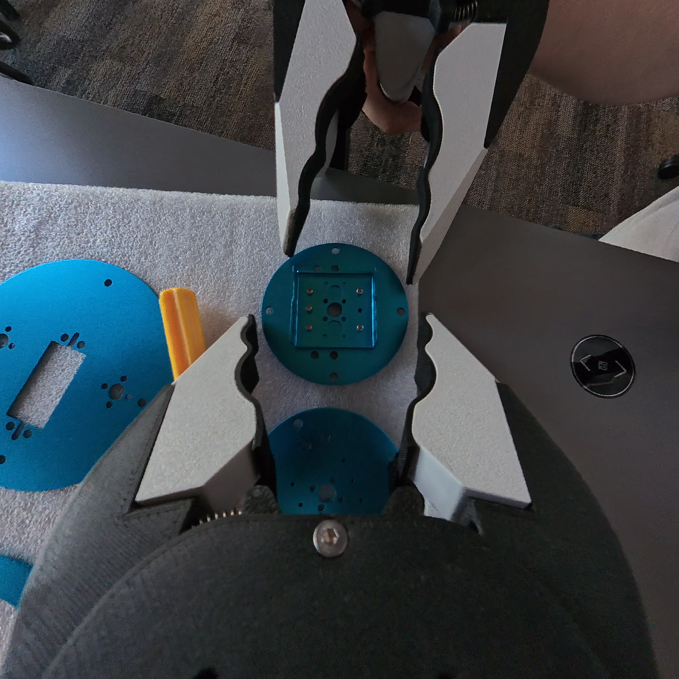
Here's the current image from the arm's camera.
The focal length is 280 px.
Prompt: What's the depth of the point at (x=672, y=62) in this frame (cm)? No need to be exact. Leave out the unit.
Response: 19

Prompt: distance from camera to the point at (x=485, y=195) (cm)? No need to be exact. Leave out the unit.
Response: 98

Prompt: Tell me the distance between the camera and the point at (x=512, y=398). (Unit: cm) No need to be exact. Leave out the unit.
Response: 8

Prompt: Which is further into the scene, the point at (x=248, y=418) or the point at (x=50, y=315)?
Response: point at (x=50, y=315)

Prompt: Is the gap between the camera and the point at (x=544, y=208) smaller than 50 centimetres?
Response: No

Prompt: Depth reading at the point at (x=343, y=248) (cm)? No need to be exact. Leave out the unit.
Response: 16

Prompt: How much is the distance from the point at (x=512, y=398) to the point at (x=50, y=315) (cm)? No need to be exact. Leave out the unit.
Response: 22

